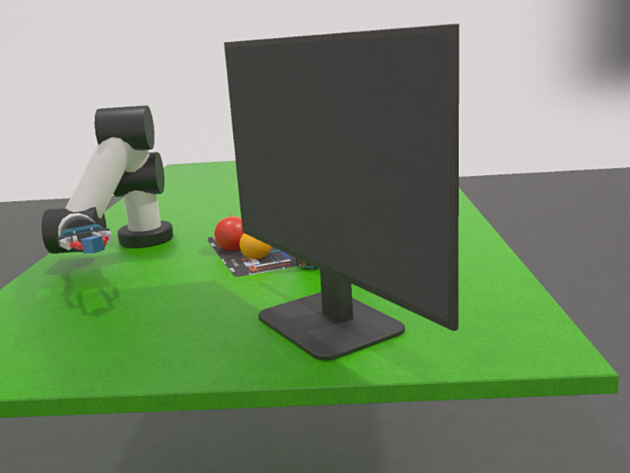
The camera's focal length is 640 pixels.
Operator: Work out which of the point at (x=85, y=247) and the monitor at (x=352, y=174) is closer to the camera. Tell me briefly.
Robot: Going with the monitor at (x=352, y=174).
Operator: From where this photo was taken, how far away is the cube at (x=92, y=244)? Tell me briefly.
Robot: The cube at (x=92, y=244) sits about 117.0 centimeters away.
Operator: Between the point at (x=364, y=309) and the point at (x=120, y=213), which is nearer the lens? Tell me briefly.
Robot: The point at (x=364, y=309) sits closer.
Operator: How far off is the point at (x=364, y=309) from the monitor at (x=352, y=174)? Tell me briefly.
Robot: The distance is about 28.0 centimeters.
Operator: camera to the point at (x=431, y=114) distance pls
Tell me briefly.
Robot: About 74.8 centimeters.
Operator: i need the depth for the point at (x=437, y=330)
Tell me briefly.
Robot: The depth is 101.7 centimeters.
